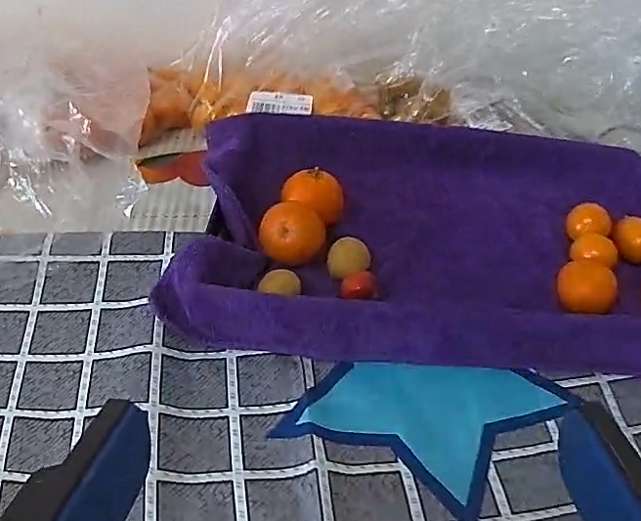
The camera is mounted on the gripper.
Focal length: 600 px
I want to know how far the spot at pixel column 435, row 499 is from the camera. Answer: approximately 266 mm
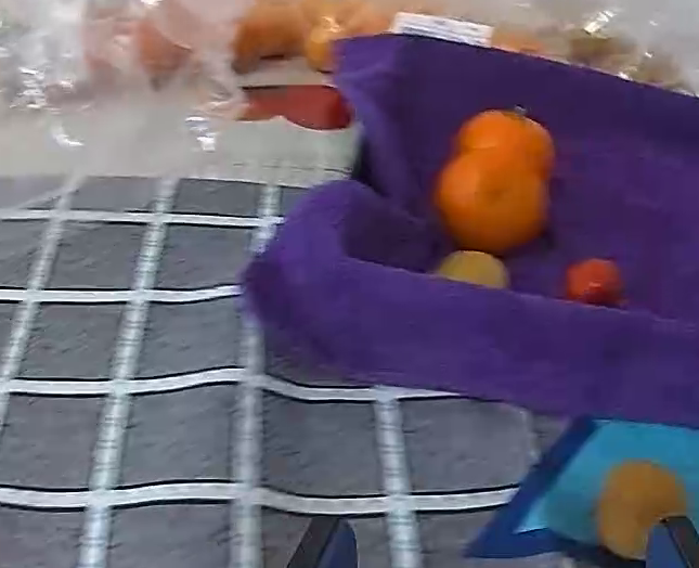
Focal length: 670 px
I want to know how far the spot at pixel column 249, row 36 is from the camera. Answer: approximately 379 mm
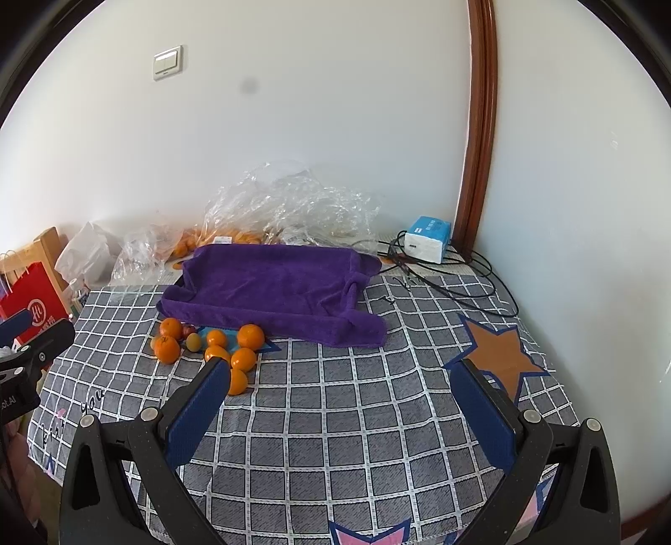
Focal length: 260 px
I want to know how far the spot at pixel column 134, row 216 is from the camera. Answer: approximately 571 mm
